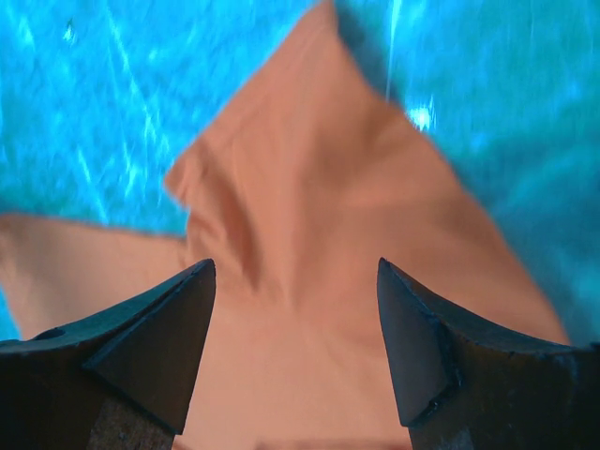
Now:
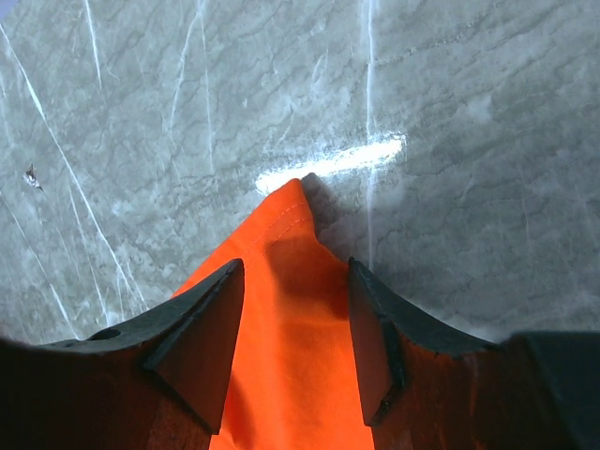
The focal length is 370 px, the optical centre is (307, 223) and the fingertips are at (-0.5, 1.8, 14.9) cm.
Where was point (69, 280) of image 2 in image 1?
[97, 140]
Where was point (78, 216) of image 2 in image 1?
[113, 70]
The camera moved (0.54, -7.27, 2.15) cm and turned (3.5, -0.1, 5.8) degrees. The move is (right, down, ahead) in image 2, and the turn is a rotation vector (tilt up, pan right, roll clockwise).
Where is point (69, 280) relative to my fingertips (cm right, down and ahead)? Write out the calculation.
Same point in image 1: (97, 140)
Lens distortion: small
Without the rotation = (97, 140) rotated by (-3.5, 0.1, -5.8) degrees = (94, 185)
Shift in y = 185 - 280 = -95 px
Pixels from centre = 185 - 223 = -38 px
Depth = (focal length * move down - pixels from centre * move ahead) / shift = (370 * (-7.27) - (-38) * 2.15) / (-95) = (-2689.9 - (-81.7)) / (-95) = -2608.2 / (-95) = 27.5 cm
Right of the camera ~ -17.9 cm
Down from the camera ~ 4.4 cm
Offset = (right, down, depth) - fingertips = (-17.9, 4.4, 27.5) - (-0.5, 1.8, 14.9) = (-17.4, 2.6, 12.6) cm
Between the fingers? no
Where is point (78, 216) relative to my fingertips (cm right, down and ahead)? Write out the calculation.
Same point in image 1: (113, 70)
Lens distortion: small
Without the rotation = (113, 70) rotated by (-3.5, 0.1, -5.8) degrees = (105, 116)
Shift in y = 116 - 216 = -100 px
Pixels from centre = 116 - 223 = -107 px
Depth = (focal length * move down - pixels from centre * move ahead) / shift = (370 * (-7.27) - (-107) * 2.15) / (-100) = (-2689.9 - (-230.05)) / (-100) = -2459.85 / (-100) = 24.6 cm
Right of the camera ~ -15.5 cm
Down from the camera ~ -0.5 cm
Offset = (right, down, depth) - fingertips = (-15.5, -0.5, 24.6) - (-0.5, 1.8, 14.9) = (-15.0, -2.3, 9.7) cm
Between the fingers? no
